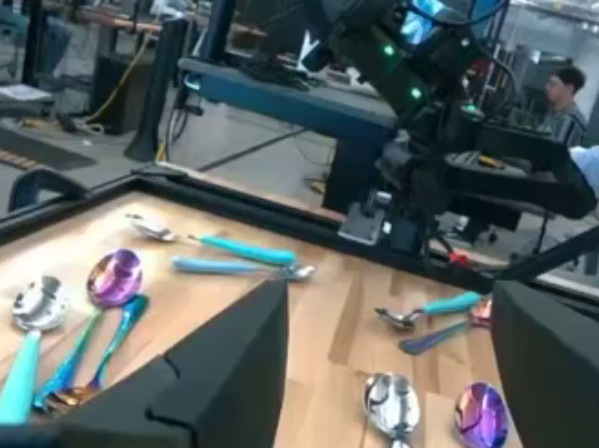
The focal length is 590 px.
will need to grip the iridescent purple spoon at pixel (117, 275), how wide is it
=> Around 4.3 cm
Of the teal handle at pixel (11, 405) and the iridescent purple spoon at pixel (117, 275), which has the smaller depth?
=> The teal handle
